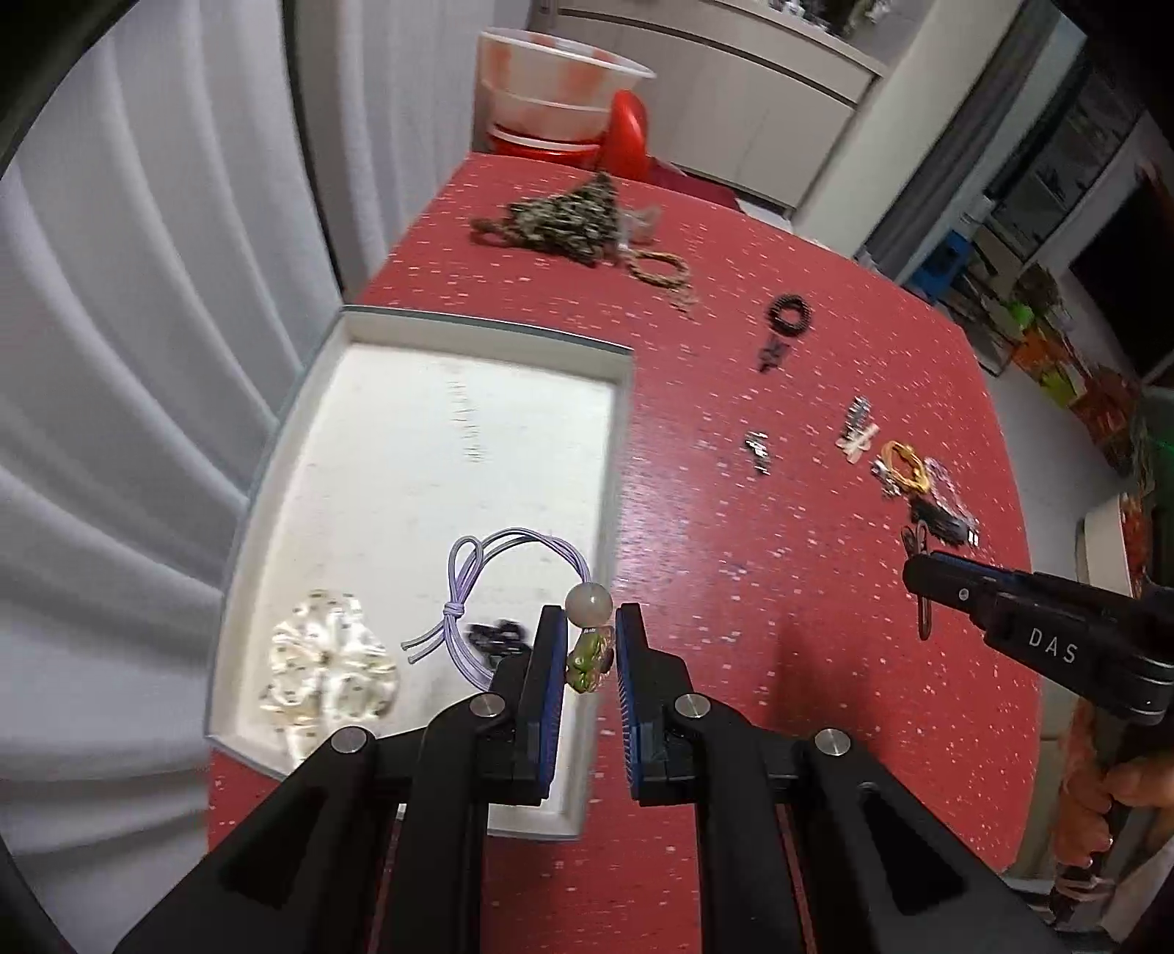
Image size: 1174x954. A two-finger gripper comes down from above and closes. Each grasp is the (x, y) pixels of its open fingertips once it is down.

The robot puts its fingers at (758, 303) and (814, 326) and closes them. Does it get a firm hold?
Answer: Yes

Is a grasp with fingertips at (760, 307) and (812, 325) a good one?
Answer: Yes

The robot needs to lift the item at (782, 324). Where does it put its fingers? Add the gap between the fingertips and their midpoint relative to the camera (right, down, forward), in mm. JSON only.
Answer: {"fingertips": [[766, 297], [811, 336]], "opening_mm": 58, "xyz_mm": [192, -180, 384]}

